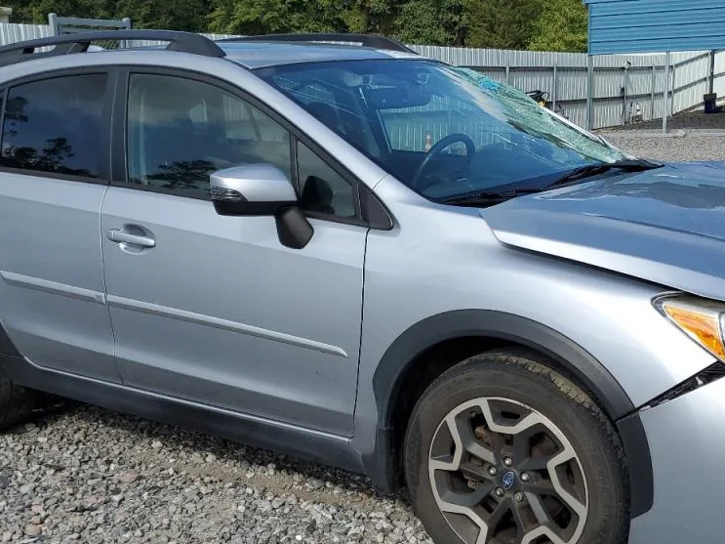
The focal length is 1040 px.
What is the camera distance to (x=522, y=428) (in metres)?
3.01

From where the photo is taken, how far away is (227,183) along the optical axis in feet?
10.8

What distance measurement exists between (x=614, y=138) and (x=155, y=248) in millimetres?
19717

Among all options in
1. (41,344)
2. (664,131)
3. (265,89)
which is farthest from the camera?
(664,131)

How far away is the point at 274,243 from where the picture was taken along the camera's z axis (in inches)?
139

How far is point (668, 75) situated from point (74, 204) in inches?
928

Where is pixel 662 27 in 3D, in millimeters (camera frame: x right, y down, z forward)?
(6616, -5375, 22956)

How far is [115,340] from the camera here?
4.11 meters

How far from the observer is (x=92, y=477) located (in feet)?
14.5

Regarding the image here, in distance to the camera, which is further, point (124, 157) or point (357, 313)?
point (124, 157)

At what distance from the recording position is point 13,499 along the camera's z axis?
13.8 ft

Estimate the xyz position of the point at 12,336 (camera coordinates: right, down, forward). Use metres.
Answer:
(-1.51, 0.28, 4.54)

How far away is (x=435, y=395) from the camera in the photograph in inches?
126

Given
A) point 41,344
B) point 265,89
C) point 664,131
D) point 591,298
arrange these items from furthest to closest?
point 664,131 → point 41,344 → point 265,89 → point 591,298

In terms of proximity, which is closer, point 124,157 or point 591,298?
point 591,298

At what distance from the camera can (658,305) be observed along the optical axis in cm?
278

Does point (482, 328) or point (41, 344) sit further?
point (41, 344)

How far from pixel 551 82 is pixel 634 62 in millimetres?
5010

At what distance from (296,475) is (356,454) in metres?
0.89

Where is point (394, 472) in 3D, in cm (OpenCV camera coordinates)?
(11, 67, 343)

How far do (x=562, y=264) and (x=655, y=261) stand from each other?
275 mm

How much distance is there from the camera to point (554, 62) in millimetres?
22782

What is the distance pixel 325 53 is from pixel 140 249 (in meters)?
1.09
